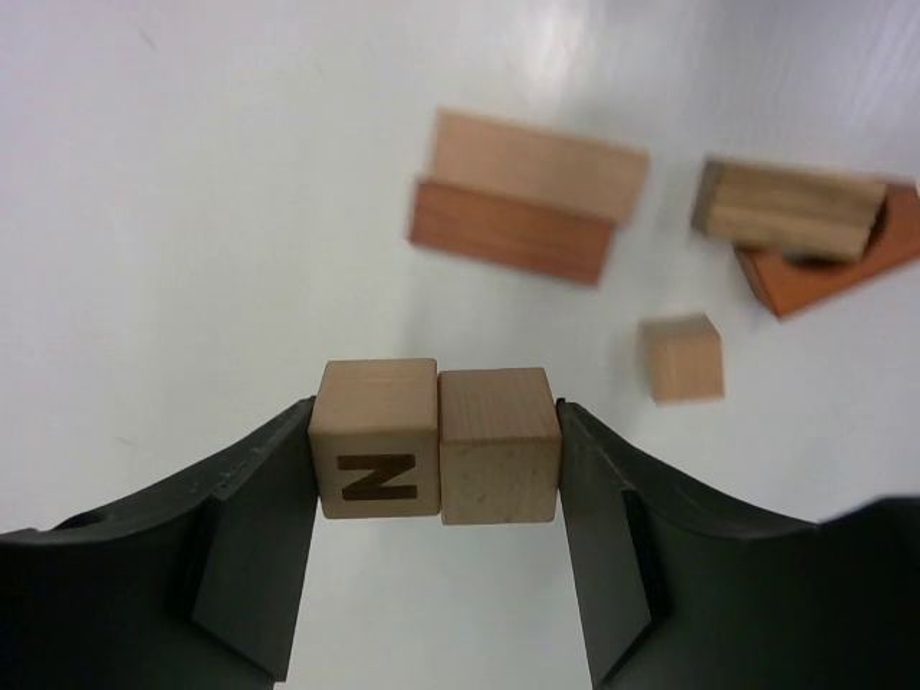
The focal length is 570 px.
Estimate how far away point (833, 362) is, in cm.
25.8
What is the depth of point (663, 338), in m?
0.243
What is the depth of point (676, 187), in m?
0.242
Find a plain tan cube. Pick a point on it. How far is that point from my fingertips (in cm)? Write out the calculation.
Where the fingertips would meet: pixel (439, 416), depth ≈ 14.9 cm
Plain tan cube: pixel (499, 423), depth ≈ 13.3 cm
Forward = object depth − fingertip depth = 13.3 − 14.9 = -1.6 cm
Right of the fingertips ≈ 1.5 cm
Down from the fingertips ≈ 0.0 cm
Distance = √(forward² + right² + down²) = √((-1.6)² + 1.5² + 0.0²) = 2.2 cm
